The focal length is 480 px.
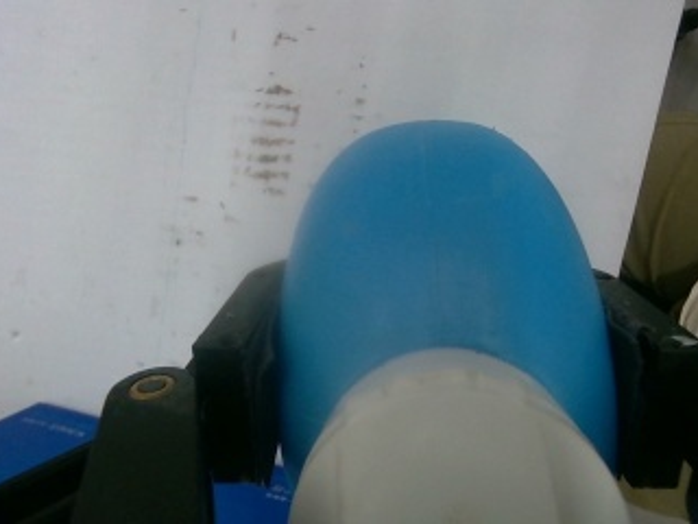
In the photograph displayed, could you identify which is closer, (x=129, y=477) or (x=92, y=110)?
(x=129, y=477)

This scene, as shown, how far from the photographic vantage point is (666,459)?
75 millimetres

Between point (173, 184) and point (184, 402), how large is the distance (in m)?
0.29

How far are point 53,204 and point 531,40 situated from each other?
34.5cm

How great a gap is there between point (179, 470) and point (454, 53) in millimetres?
298

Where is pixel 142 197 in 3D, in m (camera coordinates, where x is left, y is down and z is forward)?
(0.143, -0.045, 0.340)

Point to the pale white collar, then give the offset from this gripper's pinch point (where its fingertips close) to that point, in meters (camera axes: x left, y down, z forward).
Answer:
(456, 448), offset (0.004, 0.015, -0.057)

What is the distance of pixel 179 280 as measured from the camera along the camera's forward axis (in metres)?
0.34

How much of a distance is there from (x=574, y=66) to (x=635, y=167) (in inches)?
2.89

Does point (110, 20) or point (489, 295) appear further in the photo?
point (110, 20)

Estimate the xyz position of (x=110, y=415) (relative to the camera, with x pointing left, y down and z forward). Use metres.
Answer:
(0.032, 0.021, 0.067)

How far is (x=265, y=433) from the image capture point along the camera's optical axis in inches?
3.23

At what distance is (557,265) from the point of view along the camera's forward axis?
0.08 m

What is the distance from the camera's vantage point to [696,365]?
7.0cm

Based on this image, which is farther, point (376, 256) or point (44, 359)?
point (44, 359)

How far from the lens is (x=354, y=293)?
0.08m

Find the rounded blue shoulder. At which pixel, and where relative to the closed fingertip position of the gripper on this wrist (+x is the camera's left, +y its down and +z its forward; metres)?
(446, 249), offset (0.001, -0.010, -0.033)

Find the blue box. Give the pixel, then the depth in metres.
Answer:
(11,444), 0.312 metres

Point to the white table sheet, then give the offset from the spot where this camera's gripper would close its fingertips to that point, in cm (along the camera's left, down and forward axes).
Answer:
(81, 164), offset (20.5, -7.6, 23.3)

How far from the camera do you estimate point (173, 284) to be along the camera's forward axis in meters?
0.34

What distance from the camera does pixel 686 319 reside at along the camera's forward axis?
15.67 inches
